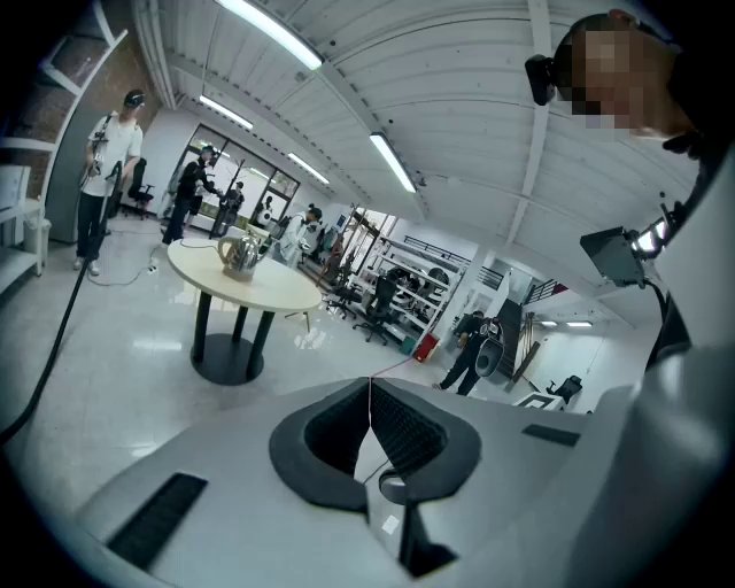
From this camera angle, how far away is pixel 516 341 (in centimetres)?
517.9

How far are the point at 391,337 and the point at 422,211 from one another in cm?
286.0

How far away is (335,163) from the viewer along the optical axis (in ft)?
11.704

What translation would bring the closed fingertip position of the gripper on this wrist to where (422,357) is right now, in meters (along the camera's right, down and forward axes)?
(0.969, 1.119, 2.963)

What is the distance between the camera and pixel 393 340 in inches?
135.99

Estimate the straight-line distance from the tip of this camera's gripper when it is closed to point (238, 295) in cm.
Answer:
75.6

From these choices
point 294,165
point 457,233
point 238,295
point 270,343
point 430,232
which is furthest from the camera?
point 430,232

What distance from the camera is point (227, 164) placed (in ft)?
10.675

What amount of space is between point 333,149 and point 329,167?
61.6 cm

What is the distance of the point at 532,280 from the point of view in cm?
646.4

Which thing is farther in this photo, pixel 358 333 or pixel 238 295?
pixel 358 333

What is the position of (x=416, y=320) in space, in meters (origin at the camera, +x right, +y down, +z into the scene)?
(0.876, 0.489, 3.188)

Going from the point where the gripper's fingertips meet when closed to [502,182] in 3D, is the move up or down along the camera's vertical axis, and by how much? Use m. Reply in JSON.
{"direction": "up", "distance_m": 1.533}

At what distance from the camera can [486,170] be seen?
1710 mm

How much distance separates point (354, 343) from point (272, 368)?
1.361 m

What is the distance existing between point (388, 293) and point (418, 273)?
0.940 m

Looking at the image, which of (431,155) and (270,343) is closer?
(270,343)

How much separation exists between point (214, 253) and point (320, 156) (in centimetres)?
374.9

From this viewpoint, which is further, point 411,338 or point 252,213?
point 252,213

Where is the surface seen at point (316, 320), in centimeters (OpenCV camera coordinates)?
(-82.3, 40.3, 261.6)

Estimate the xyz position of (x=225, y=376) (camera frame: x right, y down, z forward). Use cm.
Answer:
(-101.6, 57.4, 95.8)

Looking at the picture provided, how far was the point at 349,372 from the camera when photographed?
1826mm

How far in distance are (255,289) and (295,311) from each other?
0.742ft

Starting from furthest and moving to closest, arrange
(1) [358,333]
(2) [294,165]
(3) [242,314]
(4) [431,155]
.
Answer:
(2) [294,165] > (1) [358,333] > (4) [431,155] > (3) [242,314]

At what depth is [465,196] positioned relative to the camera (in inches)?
99.30

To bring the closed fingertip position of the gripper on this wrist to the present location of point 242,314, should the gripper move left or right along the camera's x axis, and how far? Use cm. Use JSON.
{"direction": "left", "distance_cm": 106.1}

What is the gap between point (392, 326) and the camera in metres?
3.282
